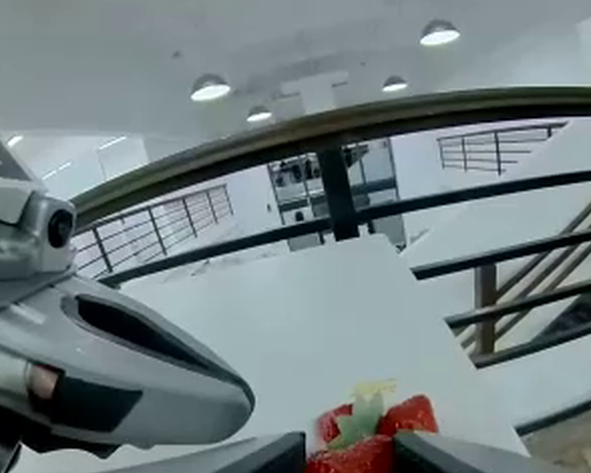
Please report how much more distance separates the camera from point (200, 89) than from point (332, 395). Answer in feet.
approximately 12.1 feet

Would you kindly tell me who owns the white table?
Sorry, the photo can't tell.

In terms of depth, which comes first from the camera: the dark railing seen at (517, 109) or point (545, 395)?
the dark railing seen at (517, 109)

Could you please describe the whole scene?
A white surface stands beside a dark railing in a bright indoor space, with red, strawberry-like objects and a green leafy part near the bottom edge. A grey and silver mechanical device reaches in from the left. Behind the railing are white walls, more railings, and round lamps hanging from the ceiling.

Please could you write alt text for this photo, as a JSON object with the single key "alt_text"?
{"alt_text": "Wide-angle view of a white tabletop by a dark railing, with red strawberry-like objects at the bottom and a grey mechanical device at the left."}

